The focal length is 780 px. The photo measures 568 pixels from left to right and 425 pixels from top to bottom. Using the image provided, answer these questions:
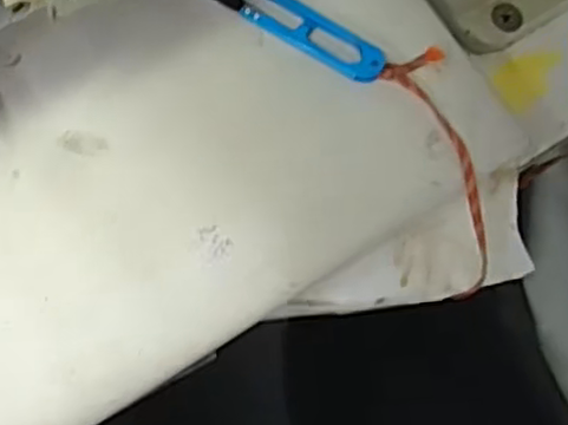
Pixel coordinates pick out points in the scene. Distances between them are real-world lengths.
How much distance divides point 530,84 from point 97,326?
23.9 centimetres

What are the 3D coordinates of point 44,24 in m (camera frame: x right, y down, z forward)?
(-0.110, -0.086, 0.344)

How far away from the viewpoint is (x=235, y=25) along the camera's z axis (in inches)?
14.00

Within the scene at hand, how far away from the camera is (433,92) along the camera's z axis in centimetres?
36.2

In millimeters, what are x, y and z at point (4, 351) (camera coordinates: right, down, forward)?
(-111, 55, 307)

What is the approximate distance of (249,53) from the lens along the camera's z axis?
353 millimetres

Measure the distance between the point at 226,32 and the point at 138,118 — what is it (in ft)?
0.19

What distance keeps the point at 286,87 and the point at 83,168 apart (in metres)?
0.10

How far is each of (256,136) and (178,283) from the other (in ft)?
0.24

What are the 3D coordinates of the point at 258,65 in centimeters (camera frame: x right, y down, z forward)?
(-1.2, -6.7, 35.2)

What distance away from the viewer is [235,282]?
1.090 feet

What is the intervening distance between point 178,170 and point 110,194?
0.103 ft

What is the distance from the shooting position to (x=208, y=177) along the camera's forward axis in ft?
1.12

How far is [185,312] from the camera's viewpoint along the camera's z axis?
12.80 inches

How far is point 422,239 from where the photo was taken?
1.235 feet

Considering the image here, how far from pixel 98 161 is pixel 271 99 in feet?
0.27

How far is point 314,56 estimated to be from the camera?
355 millimetres

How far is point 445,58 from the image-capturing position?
36.5 centimetres
